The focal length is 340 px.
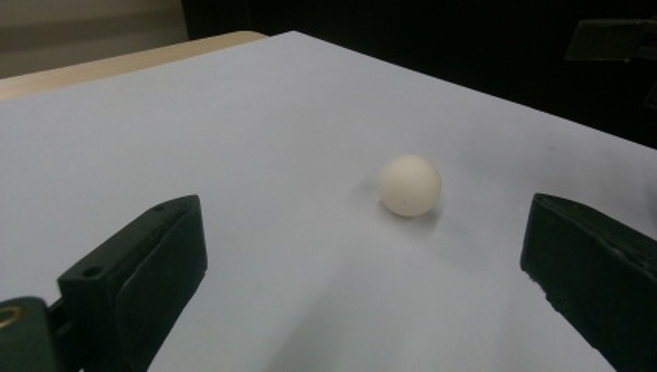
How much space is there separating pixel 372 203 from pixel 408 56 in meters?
0.745

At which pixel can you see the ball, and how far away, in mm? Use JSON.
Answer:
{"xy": [409, 185], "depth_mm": 206}

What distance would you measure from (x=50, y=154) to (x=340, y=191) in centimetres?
20.6

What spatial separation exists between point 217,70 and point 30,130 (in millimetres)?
183

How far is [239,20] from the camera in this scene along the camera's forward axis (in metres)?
1.234

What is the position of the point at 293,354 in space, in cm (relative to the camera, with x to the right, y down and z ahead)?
(-1.6, 7.6, 15.1)

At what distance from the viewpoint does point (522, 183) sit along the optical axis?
0.277m

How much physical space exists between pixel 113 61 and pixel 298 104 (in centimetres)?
26.0

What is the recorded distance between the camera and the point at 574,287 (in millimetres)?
73

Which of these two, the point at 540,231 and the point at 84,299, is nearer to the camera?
the point at 84,299

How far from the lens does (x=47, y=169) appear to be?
8.77 inches

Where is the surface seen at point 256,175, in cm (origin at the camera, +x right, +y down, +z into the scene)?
(-5.2, -0.8, 24.4)

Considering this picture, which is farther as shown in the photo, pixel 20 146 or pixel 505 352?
pixel 20 146

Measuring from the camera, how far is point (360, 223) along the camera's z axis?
0.219 metres

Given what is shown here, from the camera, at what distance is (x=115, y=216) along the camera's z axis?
7.85 inches

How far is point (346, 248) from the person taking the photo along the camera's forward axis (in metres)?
0.202

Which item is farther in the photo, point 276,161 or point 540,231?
point 276,161

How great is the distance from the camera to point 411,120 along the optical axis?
341 millimetres
